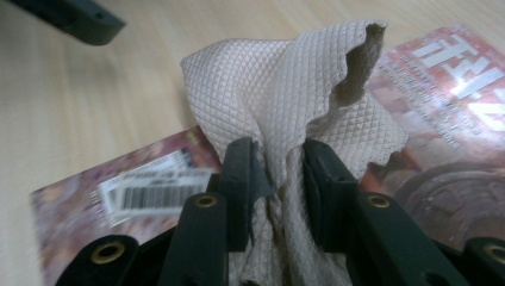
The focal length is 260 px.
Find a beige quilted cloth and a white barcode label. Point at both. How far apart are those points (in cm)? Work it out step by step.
Beige quilted cloth: at (286, 95), depth ≈ 8.9 cm
White barcode label: at (156, 190), depth ≈ 10.8 cm
Difference in the image plane ≈ 6.3 cm
Depth difference = 10.8 − 8.9 = 1.9 cm
Distance = √(difference in the image plane² + depth difference²) = √(6.3² + 1.9²) = 6.6 cm
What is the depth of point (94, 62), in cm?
14.7
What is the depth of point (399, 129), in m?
0.101
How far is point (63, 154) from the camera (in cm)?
12.1
